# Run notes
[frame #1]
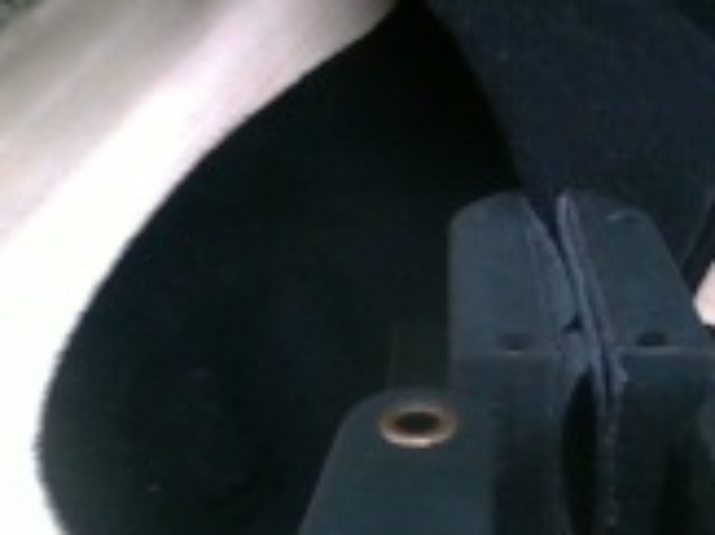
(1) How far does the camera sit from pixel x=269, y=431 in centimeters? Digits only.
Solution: 11.8
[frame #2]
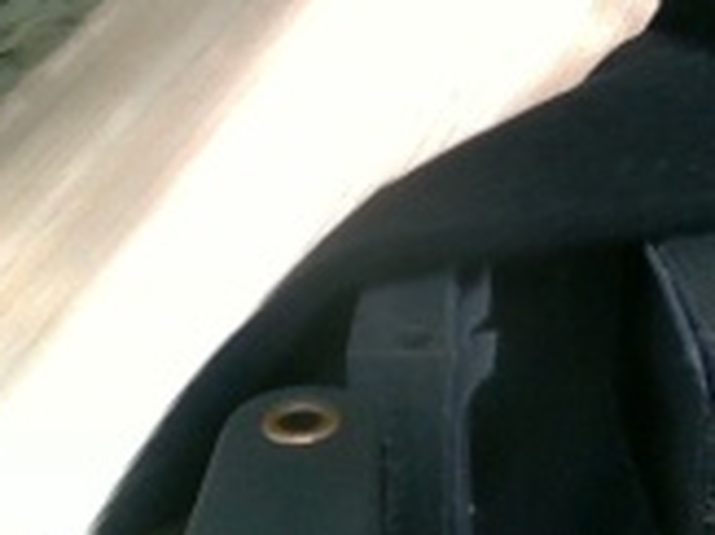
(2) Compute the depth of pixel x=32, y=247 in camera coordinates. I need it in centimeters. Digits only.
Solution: 12.8
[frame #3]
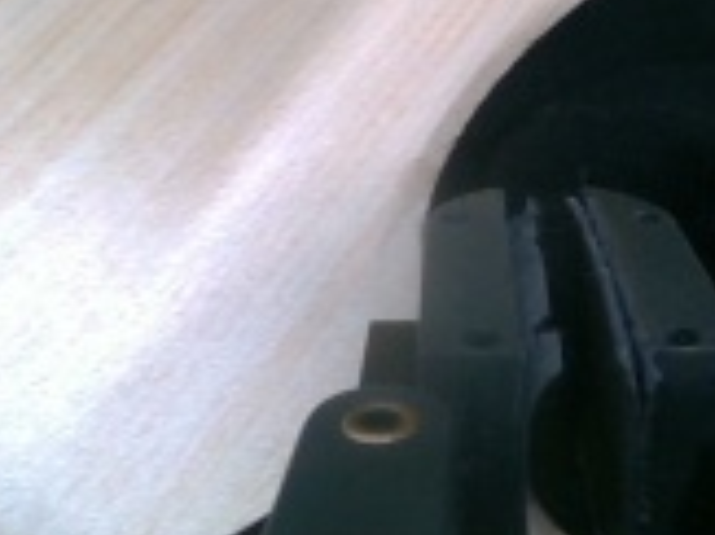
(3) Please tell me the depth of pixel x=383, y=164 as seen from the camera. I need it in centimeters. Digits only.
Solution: 12.7
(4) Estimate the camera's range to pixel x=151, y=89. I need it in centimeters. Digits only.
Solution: 12.5
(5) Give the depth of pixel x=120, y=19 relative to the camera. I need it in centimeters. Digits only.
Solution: 12.8
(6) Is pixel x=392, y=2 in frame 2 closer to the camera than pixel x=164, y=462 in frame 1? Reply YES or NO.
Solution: NO
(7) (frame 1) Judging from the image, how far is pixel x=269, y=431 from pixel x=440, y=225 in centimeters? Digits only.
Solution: 5.2
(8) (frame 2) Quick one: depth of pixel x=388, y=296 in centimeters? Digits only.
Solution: 8.6
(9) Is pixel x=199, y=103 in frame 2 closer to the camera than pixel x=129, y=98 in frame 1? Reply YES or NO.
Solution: YES
